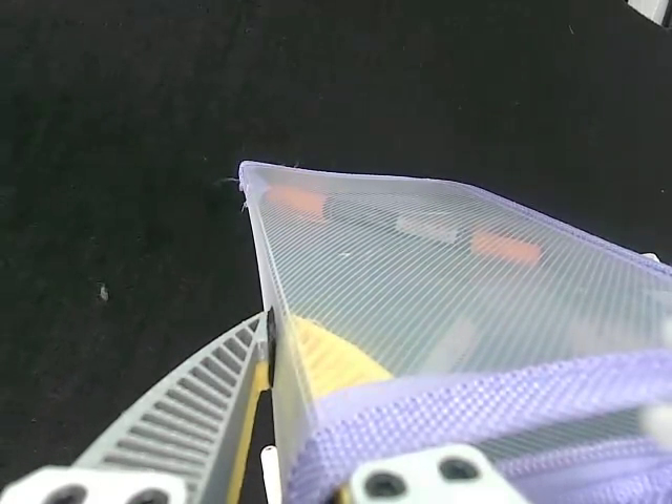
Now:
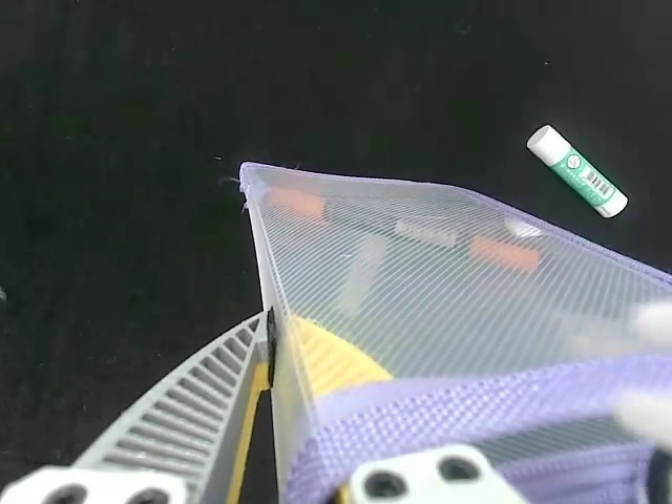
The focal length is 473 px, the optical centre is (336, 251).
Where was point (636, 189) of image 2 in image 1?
out of view
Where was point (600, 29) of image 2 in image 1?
out of view
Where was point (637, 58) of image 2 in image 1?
out of view
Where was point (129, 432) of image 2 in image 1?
on the gripper
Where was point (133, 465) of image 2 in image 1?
on the gripper
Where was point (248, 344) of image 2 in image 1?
on the gripper
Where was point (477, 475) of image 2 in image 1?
on the gripper
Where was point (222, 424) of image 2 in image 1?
on the gripper
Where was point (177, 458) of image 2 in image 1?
on the gripper
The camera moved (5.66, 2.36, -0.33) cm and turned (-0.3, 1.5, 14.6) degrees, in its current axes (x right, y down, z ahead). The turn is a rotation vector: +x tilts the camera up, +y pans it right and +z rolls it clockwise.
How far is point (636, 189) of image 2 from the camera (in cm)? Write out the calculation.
Same point in image 1: out of view, so can't triangulate
Depth by eye ≈ 37.3 cm
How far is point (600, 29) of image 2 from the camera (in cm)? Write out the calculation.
Same point in image 1: out of view, so can't triangulate
Depth by eye ≈ 37.3 cm
